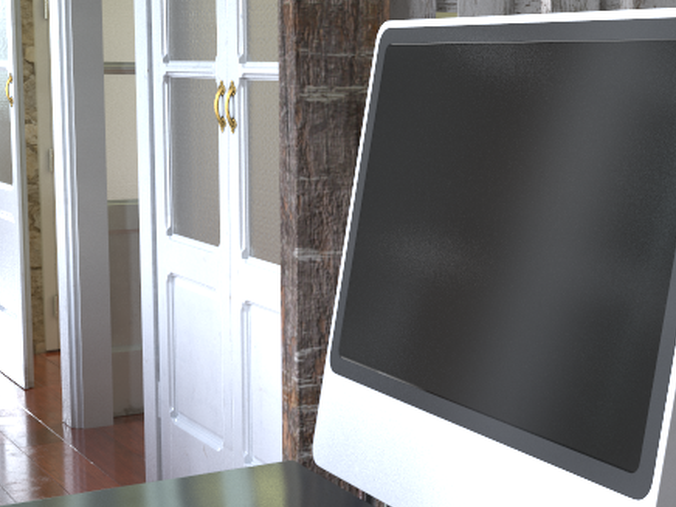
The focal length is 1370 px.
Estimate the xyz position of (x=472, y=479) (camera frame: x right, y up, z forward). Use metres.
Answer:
(0.10, -0.18, 1.06)

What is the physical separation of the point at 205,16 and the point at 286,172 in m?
1.17

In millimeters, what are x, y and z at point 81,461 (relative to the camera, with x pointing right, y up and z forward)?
(-760, -622, 4219)

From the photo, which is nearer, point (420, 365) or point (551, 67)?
point (551, 67)

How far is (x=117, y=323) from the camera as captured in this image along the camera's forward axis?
4.72m

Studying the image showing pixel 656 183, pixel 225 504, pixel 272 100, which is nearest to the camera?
pixel 656 183

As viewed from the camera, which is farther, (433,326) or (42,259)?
(42,259)

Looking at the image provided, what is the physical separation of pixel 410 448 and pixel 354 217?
0.79 ft

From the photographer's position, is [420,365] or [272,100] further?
[272,100]

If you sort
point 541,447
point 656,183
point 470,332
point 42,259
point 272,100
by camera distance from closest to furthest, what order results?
point 656,183 < point 541,447 < point 470,332 < point 272,100 < point 42,259

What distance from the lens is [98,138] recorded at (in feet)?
14.8

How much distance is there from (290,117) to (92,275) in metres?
2.36

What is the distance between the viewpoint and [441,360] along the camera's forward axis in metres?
1.12

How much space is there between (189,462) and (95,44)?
4.91ft

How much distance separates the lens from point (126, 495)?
4.77 ft

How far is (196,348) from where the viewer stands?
11.8ft

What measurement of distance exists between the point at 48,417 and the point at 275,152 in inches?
78.7

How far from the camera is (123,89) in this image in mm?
4632

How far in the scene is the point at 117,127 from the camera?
4.64 metres

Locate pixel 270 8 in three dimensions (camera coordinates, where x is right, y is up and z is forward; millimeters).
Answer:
(-145, 539, 3067)

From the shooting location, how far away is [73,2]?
4417 mm

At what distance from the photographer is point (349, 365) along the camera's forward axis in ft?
4.13

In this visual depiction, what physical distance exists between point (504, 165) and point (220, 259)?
92.4 inches
